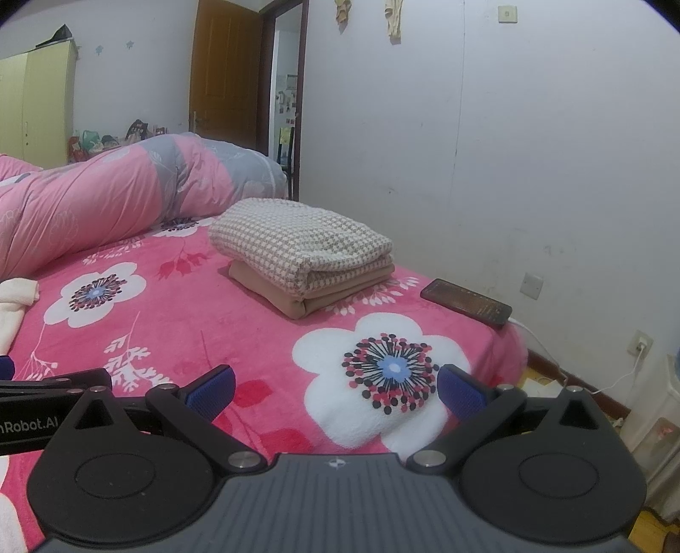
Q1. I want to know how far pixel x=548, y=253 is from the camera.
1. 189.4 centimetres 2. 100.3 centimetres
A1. 2.

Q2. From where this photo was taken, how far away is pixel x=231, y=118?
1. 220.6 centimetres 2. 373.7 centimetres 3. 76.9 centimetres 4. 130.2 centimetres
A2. 1.

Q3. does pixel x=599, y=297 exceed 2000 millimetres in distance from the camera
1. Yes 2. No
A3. 2.

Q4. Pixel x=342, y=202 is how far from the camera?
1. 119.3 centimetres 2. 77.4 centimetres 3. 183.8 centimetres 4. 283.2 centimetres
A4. 3.

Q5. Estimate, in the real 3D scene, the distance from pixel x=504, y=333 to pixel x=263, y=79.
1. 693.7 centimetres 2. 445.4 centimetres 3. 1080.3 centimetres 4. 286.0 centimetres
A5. 4.

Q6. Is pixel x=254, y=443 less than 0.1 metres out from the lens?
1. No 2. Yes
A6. 1.

